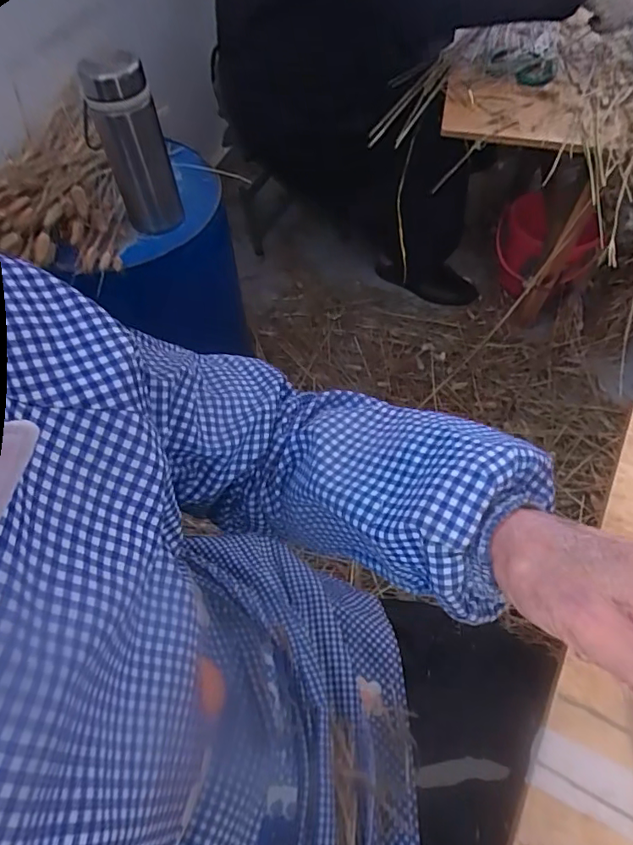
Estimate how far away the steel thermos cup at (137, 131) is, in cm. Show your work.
Endpoints: (104, 53), (153, 235)
Physical span ≈ 26.1 cm
Apparent span = √((153 - 104)² + (235 - 53)²) = 188 px
Focal length ≈ 530 px
Depth = focal length × physical span / apparent span = 530 × 26.1 / 188 = 73.6 cm
